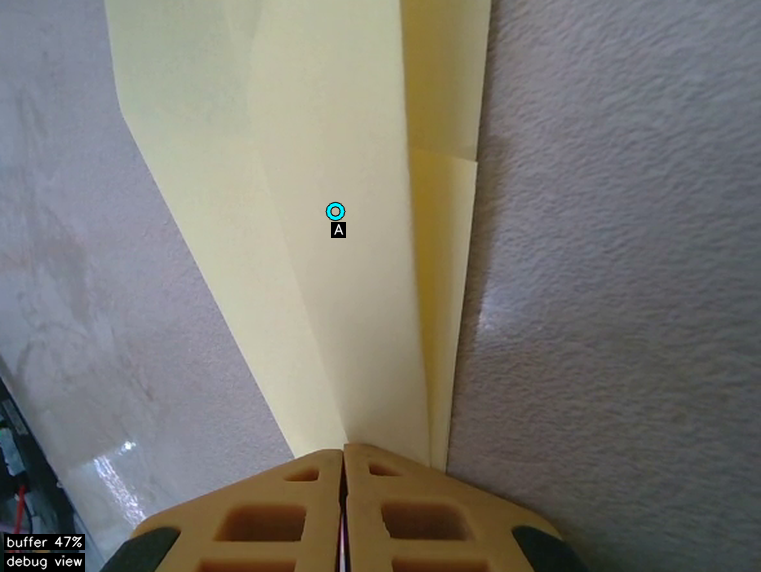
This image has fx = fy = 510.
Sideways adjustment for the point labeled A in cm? left 0.2
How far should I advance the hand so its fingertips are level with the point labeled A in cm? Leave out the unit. 0.7
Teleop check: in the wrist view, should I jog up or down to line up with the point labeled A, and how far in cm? up 4.7
